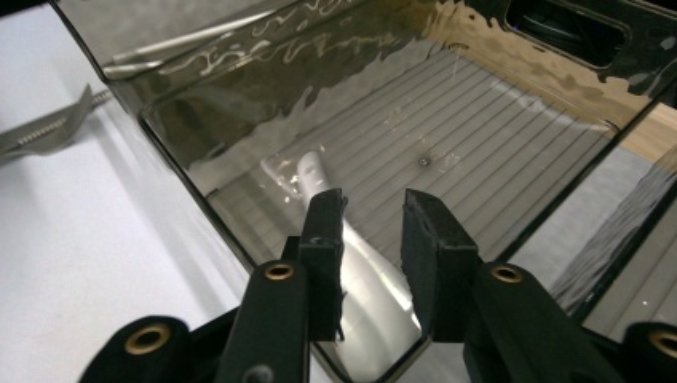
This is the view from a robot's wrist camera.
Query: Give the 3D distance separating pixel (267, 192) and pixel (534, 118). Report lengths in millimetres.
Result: They're about 195 mm apart.
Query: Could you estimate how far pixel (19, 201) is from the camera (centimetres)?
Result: It's 22.7 cm away.
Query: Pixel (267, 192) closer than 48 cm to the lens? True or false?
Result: true
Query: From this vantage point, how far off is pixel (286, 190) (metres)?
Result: It's roughly 0.221 m from the lens.
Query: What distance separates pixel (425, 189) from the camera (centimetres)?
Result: Roughly 21.7 cm from the viewpoint.
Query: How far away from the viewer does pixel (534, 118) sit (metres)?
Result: Roughly 0.248 m.
